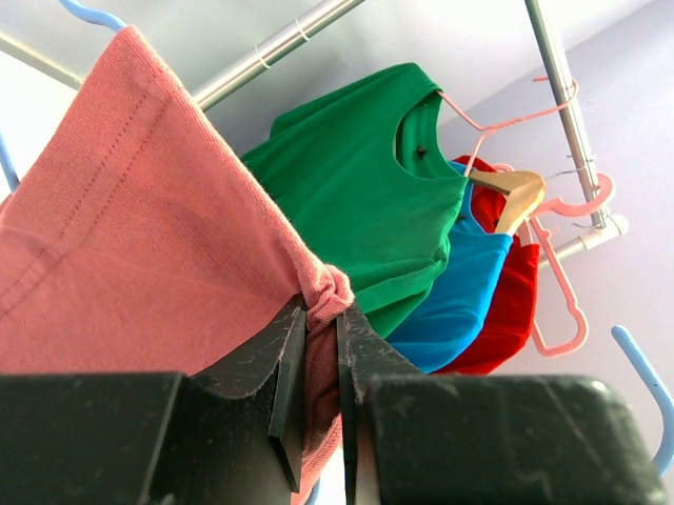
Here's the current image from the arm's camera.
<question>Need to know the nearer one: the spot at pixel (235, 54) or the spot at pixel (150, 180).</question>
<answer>Out of the spot at pixel (235, 54) and the spot at pixel (150, 180), closest to the camera is the spot at pixel (150, 180).</answer>
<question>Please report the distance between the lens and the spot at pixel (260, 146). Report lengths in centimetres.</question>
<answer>The spot at pixel (260, 146) sits 68.7 centimeters from the camera.</answer>
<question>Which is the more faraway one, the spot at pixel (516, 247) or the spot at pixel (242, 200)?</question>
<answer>Given the spot at pixel (516, 247) and the spot at pixel (242, 200), the farther one from the lens is the spot at pixel (516, 247).</answer>
